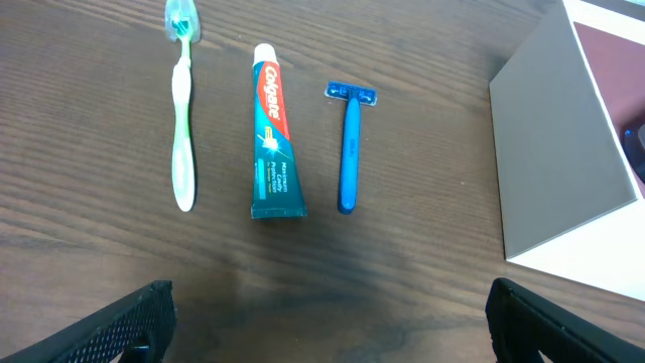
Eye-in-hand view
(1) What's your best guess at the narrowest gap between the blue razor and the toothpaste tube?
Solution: 0.021m
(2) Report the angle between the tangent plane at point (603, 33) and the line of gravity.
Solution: 7°
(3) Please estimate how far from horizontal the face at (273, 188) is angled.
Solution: 7°
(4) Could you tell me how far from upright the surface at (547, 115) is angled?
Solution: 3°
